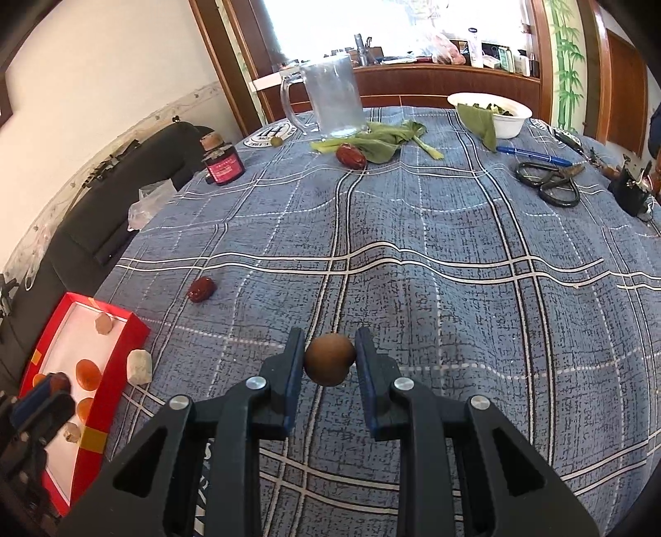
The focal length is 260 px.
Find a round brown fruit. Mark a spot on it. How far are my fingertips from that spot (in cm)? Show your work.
Where the fingertips would meet: at (329, 343), depth ≈ 12.9 cm
Round brown fruit: at (329, 359), depth ≈ 10.7 cm
Forward = object depth − fingertip depth = 10.7 − 12.9 = -2.2 cm
Right of the fingertips ≈ 0.0 cm
Down from the fingertips ≈ 0.2 cm
Distance = √(forward² + right² + down²) = √((-2.2)² + 0.0² + 0.2²) = 2.2 cm
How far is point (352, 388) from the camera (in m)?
0.138
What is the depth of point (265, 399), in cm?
7.4
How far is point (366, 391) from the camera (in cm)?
8.0
